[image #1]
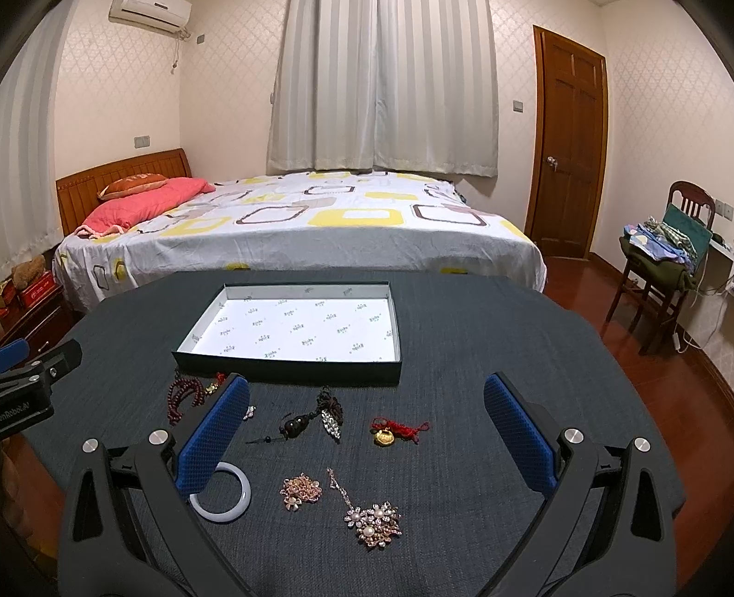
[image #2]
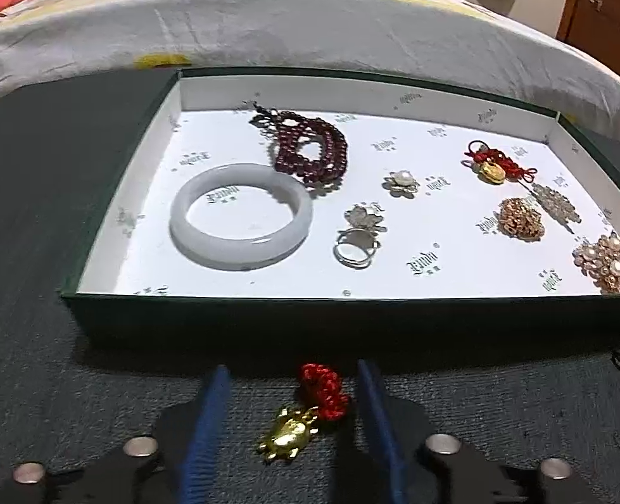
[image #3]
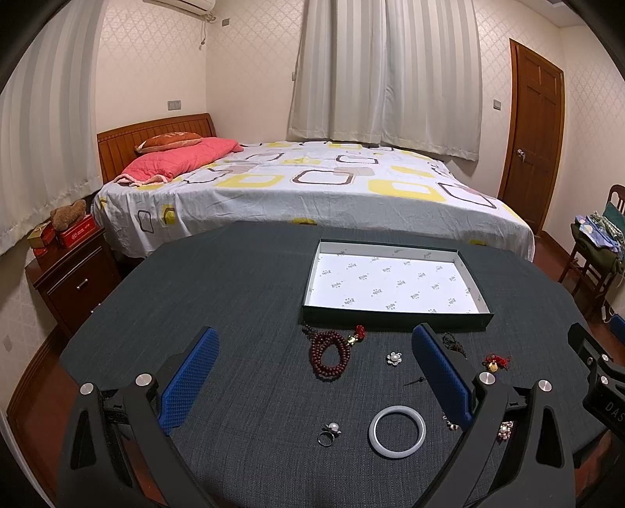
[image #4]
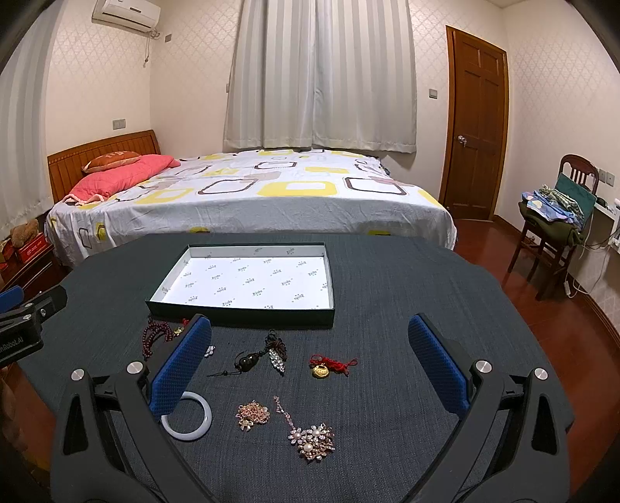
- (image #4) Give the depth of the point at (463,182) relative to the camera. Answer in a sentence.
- From where the picture was taken, the point at (463,182) is about 76.8 in away.
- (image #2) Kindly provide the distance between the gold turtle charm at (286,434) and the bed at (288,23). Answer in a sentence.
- Taking depth into account, the gold turtle charm at (286,434) and the bed at (288,23) are 17.9 in apart.
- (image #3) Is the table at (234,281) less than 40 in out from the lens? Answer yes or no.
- yes
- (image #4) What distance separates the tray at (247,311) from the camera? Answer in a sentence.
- In camera coordinates, the tray at (247,311) has a depth of 13.4 in.
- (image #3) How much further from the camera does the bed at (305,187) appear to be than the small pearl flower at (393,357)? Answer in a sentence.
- Depth-wise, the bed at (305,187) exceeds the small pearl flower at (393,357) by 17.5 in.
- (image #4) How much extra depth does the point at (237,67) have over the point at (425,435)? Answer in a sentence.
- Compared with the point at (425,435), the point at (237,67) is farther from the lens by 52.5 in.
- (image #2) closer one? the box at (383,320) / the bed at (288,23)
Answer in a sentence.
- The box at (383,320) and the bed at (288,23) differ in depth, and the closer of them is the box.
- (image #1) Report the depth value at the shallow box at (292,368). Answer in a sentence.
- The range from the camera to the shallow box at (292,368) is 13.3 in.
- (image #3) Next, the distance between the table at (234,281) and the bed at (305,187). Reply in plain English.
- Straight-line distance, the table at (234,281) to the bed at (305,187): 16.6 in.
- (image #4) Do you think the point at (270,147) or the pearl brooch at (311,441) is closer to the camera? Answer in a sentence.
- For the point at (270,147) versus the pearl brooch at (311,441), closer to the camera is the pearl brooch at (311,441).
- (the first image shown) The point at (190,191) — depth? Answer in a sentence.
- Looking through the camera, the point at (190,191) is about 54.7 in away.
